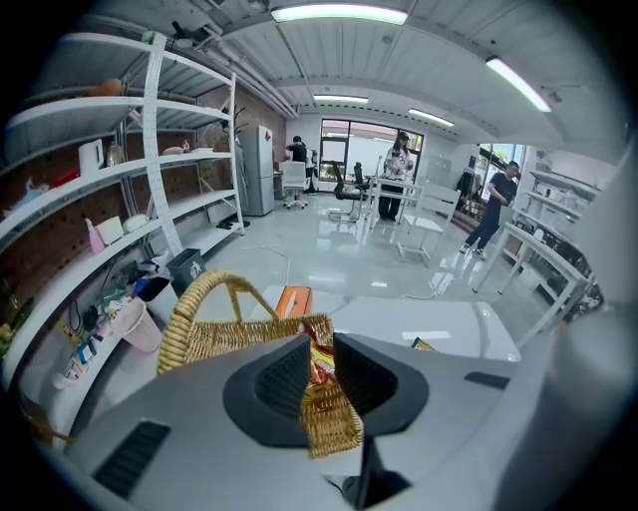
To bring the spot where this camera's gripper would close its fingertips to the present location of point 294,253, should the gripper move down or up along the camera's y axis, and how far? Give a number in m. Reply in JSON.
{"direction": "up", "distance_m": 0.118}

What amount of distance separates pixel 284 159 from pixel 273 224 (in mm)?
3440

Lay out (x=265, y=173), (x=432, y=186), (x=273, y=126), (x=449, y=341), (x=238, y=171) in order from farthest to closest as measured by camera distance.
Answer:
(x=273, y=126) > (x=265, y=173) > (x=238, y=171) > (x=432, y=186) > (x=449, y=341)

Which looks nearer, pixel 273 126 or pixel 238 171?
pixel 238 171

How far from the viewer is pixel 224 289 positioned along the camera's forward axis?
1.047m

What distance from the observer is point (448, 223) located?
1.180m

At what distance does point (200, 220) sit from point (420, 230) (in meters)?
3.489

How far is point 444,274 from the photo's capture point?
138.2cm

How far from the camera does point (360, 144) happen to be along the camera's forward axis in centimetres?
415.1

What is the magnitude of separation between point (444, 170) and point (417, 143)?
121.9 cm

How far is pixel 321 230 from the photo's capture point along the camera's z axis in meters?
2.134

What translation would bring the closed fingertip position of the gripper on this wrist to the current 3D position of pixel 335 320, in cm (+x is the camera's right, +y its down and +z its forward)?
(3.1, 13.4, 32.7)

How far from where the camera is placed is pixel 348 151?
4.336m

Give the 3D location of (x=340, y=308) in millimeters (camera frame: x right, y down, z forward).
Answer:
(59, 162, 476)

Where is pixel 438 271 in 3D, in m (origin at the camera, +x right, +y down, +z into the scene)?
(1.277, 0.141, 1.423)

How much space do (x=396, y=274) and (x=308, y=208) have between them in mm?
2385

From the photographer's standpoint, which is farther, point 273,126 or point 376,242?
point 273,126

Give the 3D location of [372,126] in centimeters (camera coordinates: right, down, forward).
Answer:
(158.6, -423.6, 373.9)

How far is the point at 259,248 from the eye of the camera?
63.32 inches

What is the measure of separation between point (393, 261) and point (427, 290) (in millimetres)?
474

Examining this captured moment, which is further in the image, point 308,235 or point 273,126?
point 273,126

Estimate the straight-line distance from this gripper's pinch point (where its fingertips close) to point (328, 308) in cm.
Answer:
38.1

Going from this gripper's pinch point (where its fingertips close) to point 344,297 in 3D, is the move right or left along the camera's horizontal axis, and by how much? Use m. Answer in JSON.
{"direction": "right", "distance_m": 0.069}

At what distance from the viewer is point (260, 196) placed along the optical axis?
2.305 meters

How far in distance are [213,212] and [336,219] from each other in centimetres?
197.6

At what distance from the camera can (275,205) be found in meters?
3.246

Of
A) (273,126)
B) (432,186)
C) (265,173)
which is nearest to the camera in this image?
(432,186)
